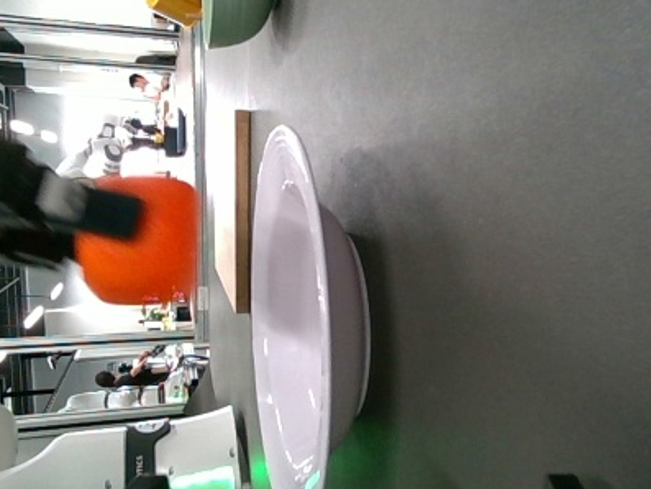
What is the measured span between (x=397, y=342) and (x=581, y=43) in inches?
6.07

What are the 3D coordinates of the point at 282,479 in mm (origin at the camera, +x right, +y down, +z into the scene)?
(-24, 136, 363)

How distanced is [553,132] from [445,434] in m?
0.119

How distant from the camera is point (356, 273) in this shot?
29.5 centimetres

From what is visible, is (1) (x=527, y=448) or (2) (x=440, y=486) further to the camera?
(2) (x=440, y=486)

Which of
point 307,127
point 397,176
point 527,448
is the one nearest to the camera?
point 527,448

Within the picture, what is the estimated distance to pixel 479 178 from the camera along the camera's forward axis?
20.2cm

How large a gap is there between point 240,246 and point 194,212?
1.237 ft

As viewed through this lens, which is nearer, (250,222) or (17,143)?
(17,143)

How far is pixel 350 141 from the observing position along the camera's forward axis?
1.121 feet

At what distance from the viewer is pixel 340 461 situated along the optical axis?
36.8 centimetres

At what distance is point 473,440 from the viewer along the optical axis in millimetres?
205

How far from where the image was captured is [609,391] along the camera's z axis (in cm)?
14.2

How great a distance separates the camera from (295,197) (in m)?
0.364

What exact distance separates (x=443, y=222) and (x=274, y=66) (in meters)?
0.380

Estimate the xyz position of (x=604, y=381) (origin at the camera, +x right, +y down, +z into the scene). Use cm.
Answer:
(6.6, 3.2, 14.3)

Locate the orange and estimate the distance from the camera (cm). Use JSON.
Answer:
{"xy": [146, 238], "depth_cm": 35.1}

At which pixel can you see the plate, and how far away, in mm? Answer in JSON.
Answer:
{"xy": [294, 333], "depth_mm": 411}

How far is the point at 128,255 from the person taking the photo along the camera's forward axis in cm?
35.1
